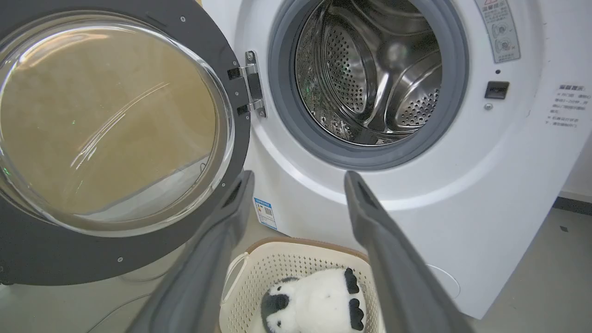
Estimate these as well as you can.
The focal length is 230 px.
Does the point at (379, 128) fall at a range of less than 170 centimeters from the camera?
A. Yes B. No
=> A
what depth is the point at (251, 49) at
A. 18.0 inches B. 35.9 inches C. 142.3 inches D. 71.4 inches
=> A
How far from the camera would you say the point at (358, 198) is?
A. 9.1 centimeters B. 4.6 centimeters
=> A
